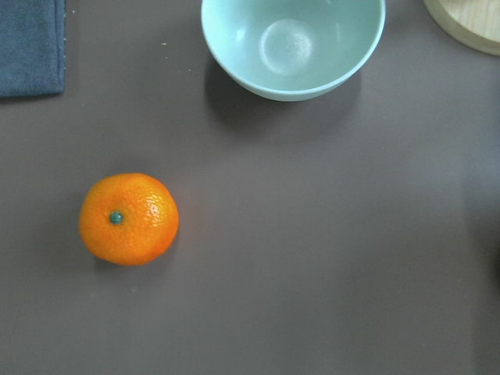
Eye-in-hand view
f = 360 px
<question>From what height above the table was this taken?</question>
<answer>30.1 centimeters.</answer>
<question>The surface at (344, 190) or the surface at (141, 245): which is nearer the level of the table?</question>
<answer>The surface at (344, 190).</answer>
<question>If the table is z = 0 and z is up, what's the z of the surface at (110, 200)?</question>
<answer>5.5 centimeters.</answer>
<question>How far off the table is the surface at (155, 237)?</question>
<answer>4.5 centimeters.</answer>
